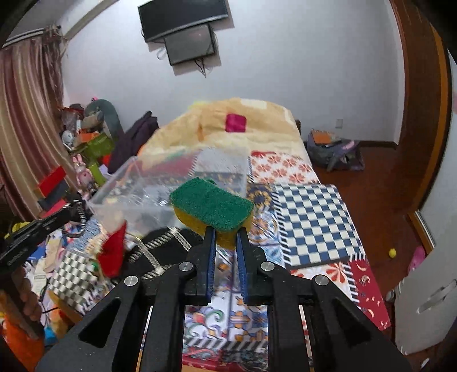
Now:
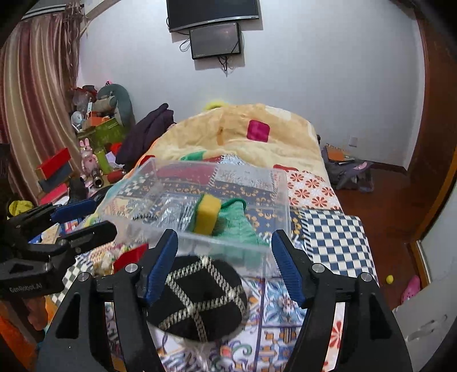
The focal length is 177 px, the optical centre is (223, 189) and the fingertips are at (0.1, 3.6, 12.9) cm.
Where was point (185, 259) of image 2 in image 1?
[157, 232]
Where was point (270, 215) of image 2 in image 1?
[240, 191]
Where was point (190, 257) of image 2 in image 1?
[161, 229]
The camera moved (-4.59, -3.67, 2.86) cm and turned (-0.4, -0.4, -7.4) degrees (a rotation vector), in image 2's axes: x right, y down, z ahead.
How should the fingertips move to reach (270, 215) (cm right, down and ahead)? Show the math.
In image 1: (240, 191)
Lens distortion: small
With the camera's turn undone = (240, 191) rotated by (0.4, 0.4, 7.4) degrees = (241, 192)
Parallax in x = 241 - 270 = -29 px
Pixels from centre = 241 - 223 = 18 px
Depth = (focal length * move right - pixels from centre * move ahead) / parallax = (177 * (-4.59) - 18 * 2.86) / (-29) = (-812.43 - 51.48) / (-29) = -863.91 / (-29) = 29.8 cm
Right of the camera ~ 8.1 cm
Down from the camera ~ 4.4 cm
Offset = (right, down, depth) - fingertips = (8.1, 4.4, 29.8) - (0.1, 3.6, 12.9) = (8.0, 0.8, 16.9) cm
Would the fingertips close on that exact spot? no
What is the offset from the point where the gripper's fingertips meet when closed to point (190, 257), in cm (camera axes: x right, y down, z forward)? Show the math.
In image 1: (161, 229)
Lens distortion: small
With the camera's turn undone = (161, 229) rotated by (0.4, 0.4, 7.4) degrees = (158, 219)
Parallax in y = 219 - 257 = -38 px
Pixels from centre = 219 - 189 = 30 px
Depth = (focal length * move down - pixels from centre * move ahead) / parallax = (177 * (-3.67) - 30 * 2.86) / (-38) = (-649.59 - 85.8) / (-38) = -735.39 / (-38) = 19.4 cm
Right of the camera ~ -3.9 cm
Down from the camera ~ 7.8 cm
Offset = (right, down, depth) - fingertips = (-3.9, 7.8, 19.4) - (0.1, 3.6, 12.9) = (-4.0, 4.2, 6.5) cm
Would the fingertips close on that exact spot? no
